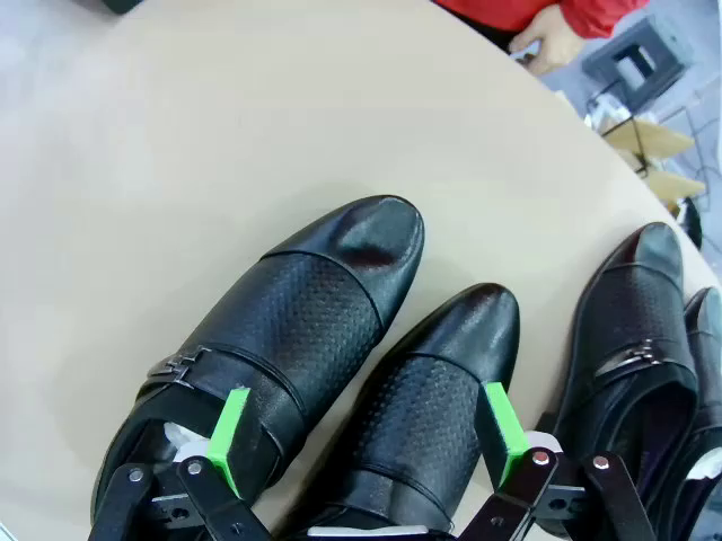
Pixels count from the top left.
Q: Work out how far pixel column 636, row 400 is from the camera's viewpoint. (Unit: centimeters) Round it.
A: about 21 cm
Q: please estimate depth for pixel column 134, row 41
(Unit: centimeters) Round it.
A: about 27 cm
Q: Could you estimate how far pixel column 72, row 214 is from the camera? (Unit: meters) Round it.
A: about 0.24 m
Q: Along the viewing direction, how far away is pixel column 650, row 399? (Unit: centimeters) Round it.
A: about 22 cm
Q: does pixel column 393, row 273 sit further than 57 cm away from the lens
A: no
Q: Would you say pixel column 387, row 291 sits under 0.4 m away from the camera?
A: yes
